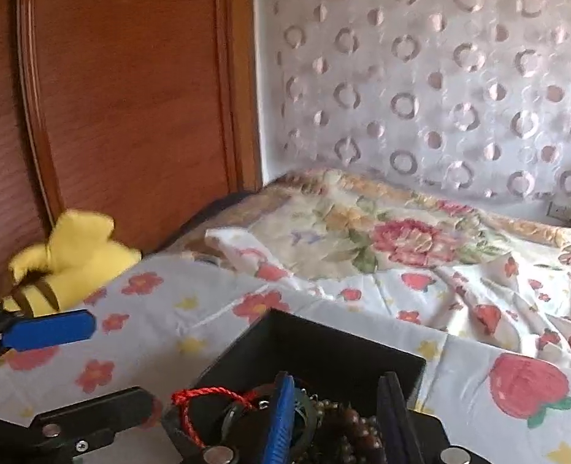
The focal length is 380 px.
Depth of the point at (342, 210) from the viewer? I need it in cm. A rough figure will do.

120 cm

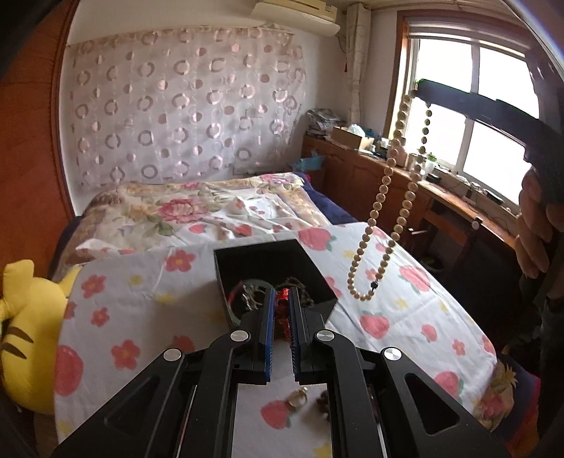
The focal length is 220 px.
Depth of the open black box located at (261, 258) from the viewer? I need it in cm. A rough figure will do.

32 cm

